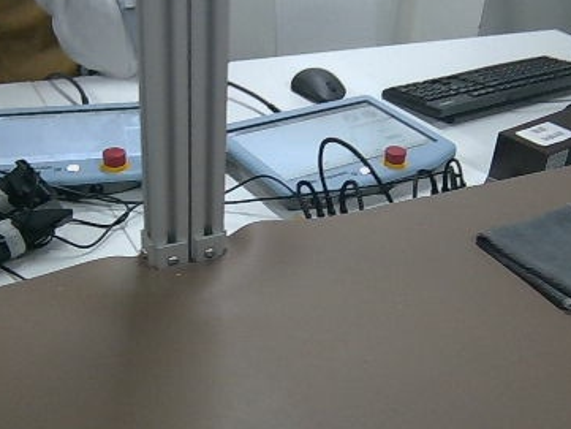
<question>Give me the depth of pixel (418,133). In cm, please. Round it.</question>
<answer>107 cm</answer>
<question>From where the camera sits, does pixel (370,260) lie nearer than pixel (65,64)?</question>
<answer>Yep</answer>
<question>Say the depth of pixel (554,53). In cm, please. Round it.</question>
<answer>155 cm</answer>
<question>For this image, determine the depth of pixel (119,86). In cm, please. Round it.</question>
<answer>122 cm</answer>
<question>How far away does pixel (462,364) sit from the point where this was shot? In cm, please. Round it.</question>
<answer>54 cm</answer>
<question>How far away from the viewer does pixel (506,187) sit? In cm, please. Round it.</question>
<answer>79 cm</answer>
